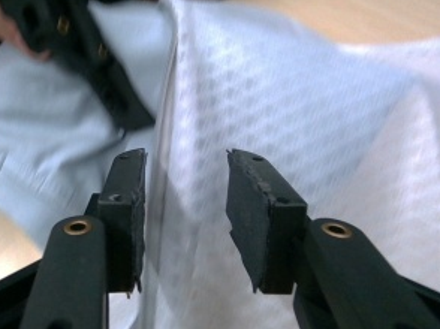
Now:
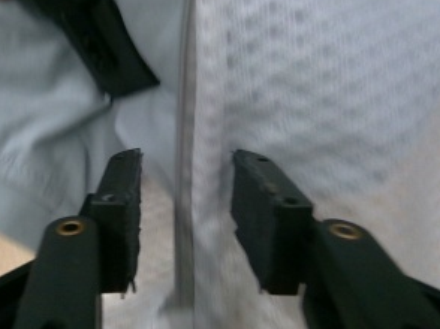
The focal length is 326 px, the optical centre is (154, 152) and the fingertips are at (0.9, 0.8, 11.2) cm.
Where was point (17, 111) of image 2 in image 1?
[50, 141]
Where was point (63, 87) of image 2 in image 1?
[86, 124]
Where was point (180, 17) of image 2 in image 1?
[164, 73]
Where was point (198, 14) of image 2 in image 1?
[177, 69]
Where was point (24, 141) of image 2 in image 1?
[54, 163]
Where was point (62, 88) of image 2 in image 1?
[85, 125]
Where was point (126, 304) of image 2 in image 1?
[132, 304]
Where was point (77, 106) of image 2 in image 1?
[96, 139]
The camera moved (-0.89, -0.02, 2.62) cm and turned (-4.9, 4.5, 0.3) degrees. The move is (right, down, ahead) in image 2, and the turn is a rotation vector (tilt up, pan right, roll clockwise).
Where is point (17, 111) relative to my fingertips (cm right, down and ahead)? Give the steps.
In image 1: (50, 141)
Lens distortion: small
Corrected for the turn = (50, 141) rotated by (4.9, -4.5, -0.3) degrees = (20, 113)
Shift in x = 20 - 17 = 3 px, too small to triangulate
Depth by eye ≈ 12.6 cm
Right of the camera = (x - centre x) * depth / focal length = (17 - 154) * 12.6 / 326 = -5.3 cm
Down from the camera = (y - centre y) * depth / focal length = (111 - 152) * 12.6 / 326 = -1.6 cm
Offset = (right, down, depth) - fingertips = (-5.3, -1.6, 12.6) - (0.9, 0.8, 11.2) = (-6.2, -2.4, 1.4) cm
Between the fingers? no
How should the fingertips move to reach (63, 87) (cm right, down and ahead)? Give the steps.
In image 1: (86, 124)
Lens distortion: small
Corrected for the turn = (86, 124) rotated by (4.9, -4.5, -0.3) degrees = (58, 95)
Shift in y = 95 - 87 = 8 px, too small to triangulate
Depth by eye ≈ 12.8 cm
Right of the camera = (x - centre x) * depth / focal length = (63 - 154) * 12.8 / 326 = -3.6 cm
Down from the camera = (y - centre y) * depth / focal length = (87 - 152) * 12.8 / 326 = -2.6 cm
Offset = (right, down, depth) - fingertips = (-3.6, -2.6, 12.8) - (0.9, 0.8, 11.2) = (-4.5, -3.4, 1.6) cm
Between the fingers? no
